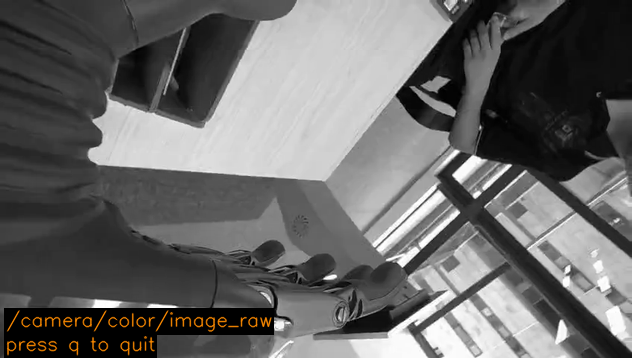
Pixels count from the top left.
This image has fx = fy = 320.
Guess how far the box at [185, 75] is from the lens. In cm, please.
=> It's about 22 cm away.
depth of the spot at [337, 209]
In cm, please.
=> The camera is 140 cm from the spot at [337, 209].
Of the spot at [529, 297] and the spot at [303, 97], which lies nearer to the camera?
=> The spot at [303, 97] is nearer the lens.
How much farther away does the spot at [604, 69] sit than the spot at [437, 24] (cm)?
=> Something like 20 cm.
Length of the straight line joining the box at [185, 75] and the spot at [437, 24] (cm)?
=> ~42 cm
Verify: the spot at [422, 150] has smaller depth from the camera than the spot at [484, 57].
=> no
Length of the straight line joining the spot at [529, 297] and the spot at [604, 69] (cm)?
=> My estimate is 320 cm.
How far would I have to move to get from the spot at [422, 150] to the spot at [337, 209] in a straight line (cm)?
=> Roughly 168 cm in a straight line.
